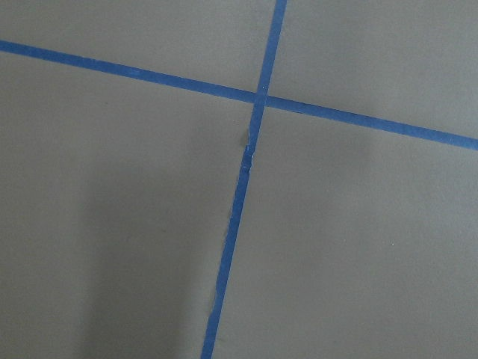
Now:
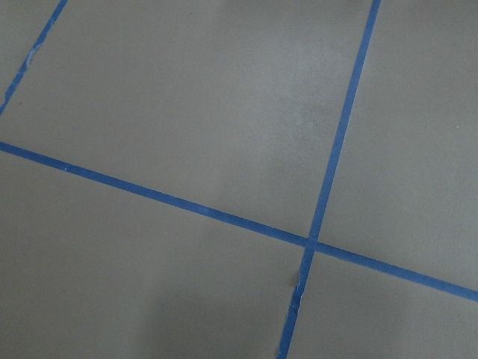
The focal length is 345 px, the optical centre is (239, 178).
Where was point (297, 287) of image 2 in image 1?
[247, 146]
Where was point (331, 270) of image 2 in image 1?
[283, 125]
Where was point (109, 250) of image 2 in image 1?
[32, 129]
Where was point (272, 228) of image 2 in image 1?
[216, 85]
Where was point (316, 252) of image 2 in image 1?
[266, 107]
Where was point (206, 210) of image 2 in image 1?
[137, 72]
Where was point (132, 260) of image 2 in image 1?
[60, 137]
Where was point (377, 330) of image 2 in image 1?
[334, 181]
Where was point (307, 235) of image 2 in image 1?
[255, 90]
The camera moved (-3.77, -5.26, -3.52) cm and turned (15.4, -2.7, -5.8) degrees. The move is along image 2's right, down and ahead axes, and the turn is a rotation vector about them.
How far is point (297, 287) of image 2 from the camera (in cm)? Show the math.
Same point in image 1: (247, 146)
Lens distortion: small
Corrected for the turn = (247, 146) rotated by (-15.4, 2.7, 5.8) degrees = (262, 241)
Parallax in y = 241 - 287 = -46 px
Pixels from centre = 241 - 178 = 63 px
Depth = (focal length * move down - pixels from centre * move ahead) / parallax = (345 * (-5.26) - 63 * (-3.52)) / (-46) = (-1814.7 - (-221.76)) / (-46) = -1592.94 / (-46) = 34.6 cm
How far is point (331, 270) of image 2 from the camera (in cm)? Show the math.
Same point in image 1: (283, 125)
Lens distortion: small
Corrected for the turn = (283, 125) rotated by (-15.4, 2.7, 5.8) degrees = (300, 224)
Parallax in y = 224 - 270 = -46 px
Pixels from centre = 224 - 178 = 46 px
Depth = (focal length * move down - pixels from centre * move ahead) / parallax = (345 * (-5.26) - 46 * (-3.52)) / (-46) = (-1814.7 - (-161.92)) / (-46) = -1652.78 / (-46) = 35.9 cm
